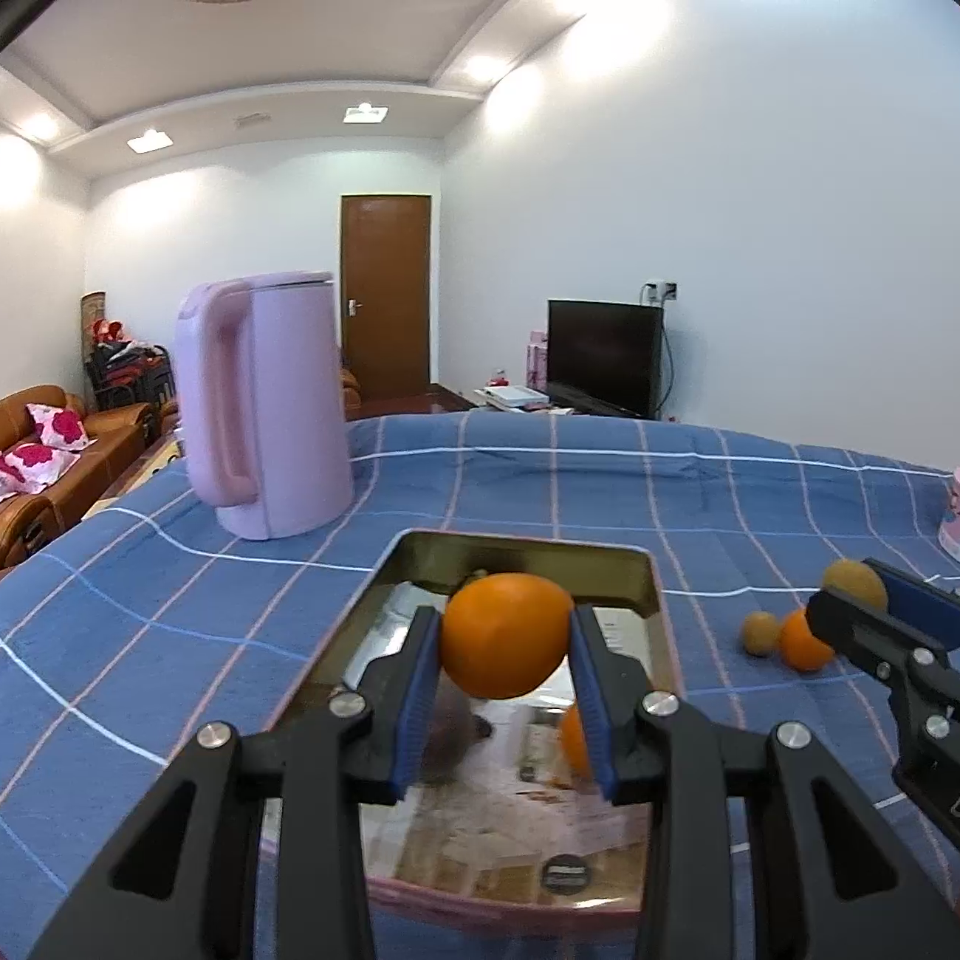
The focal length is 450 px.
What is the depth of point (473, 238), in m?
3.10
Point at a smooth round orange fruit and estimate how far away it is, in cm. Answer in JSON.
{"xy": [506, 628], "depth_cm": 10.7}
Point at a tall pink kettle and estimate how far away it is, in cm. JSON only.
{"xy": [255, 354], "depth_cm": 28.3}
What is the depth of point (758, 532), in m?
0.36
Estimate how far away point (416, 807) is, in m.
0.15
